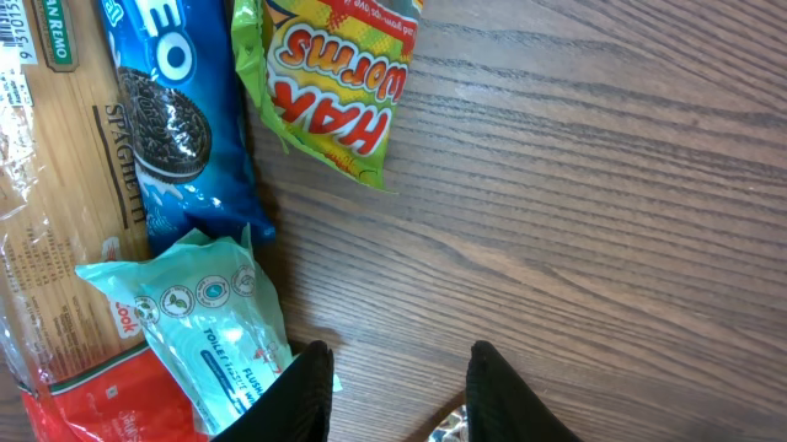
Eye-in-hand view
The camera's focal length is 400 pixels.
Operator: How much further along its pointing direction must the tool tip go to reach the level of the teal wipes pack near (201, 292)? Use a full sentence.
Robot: Moving straight along its axis, the tool tip reaches the level of the teal wipes pack near (201, 292) after 7.1 cm.
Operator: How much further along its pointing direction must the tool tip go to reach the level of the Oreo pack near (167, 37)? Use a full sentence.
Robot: Moving straight along its axis, the tool tip reaches the level of the Oreo pack near (167, 37) after 9.5 cm.
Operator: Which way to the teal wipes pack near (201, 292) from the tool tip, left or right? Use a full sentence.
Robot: To grasp the teal wipes pack near (201, 292), the jaws have to slide left.
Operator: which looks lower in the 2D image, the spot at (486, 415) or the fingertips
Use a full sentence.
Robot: The spot at (486, 415) is lower in the 2D image.
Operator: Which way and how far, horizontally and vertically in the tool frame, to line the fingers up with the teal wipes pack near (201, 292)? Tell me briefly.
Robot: The gripper should go 8.4 cm left and 3.2 cm down.
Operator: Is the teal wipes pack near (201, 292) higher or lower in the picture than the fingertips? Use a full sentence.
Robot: In the picture, the teal wipes pack near (201, 292) appears higher than the fingertips.
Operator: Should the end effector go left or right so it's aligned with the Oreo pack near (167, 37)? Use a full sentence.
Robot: To grasp the Oreo pack near (167, 37), the jaws have to slide left.
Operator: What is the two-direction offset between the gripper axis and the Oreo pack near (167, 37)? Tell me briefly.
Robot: You'd move 8.6 cm left and 6.9 cm up.
